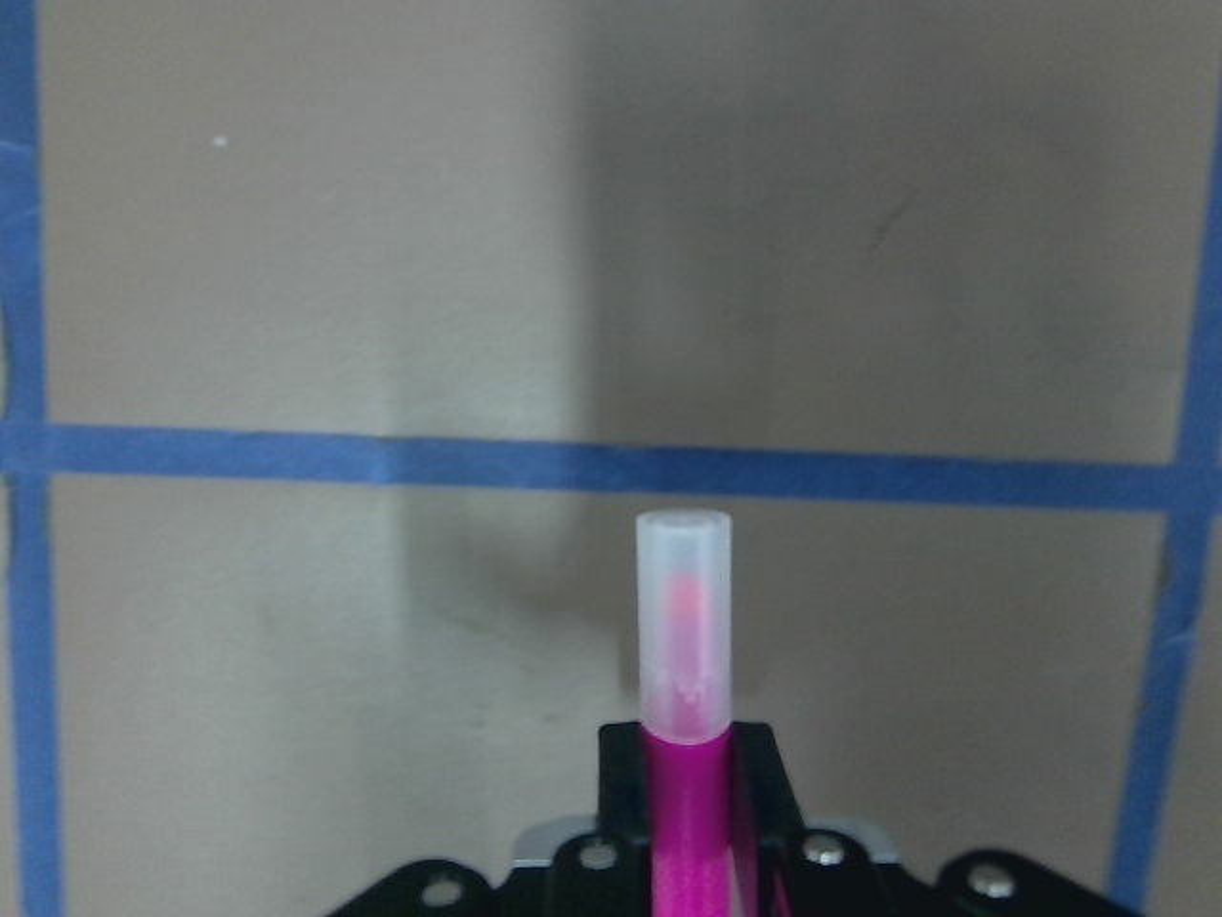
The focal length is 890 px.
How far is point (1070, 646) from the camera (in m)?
0.199
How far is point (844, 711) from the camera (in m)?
0.201
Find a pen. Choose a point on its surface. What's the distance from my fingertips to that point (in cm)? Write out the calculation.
Where the fingertips would meet: pixel (684, 779), depth ≈ 16.0 cm
Pen: pixel (680, 543), depth ≈ 14.5 cm
Forward = object depth − fingertip depth = 14.5 − 16.0 = -1.5 cm
Right of the fingertips ≈ -0.2 cm
Down from the fingertips ≈ -4.4 cm
Distance = √(forward² + right² + down²) = √((-1.5)² + (-0.2)² + (-4.4)²) = 4.7 cm
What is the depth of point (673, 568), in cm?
14.6
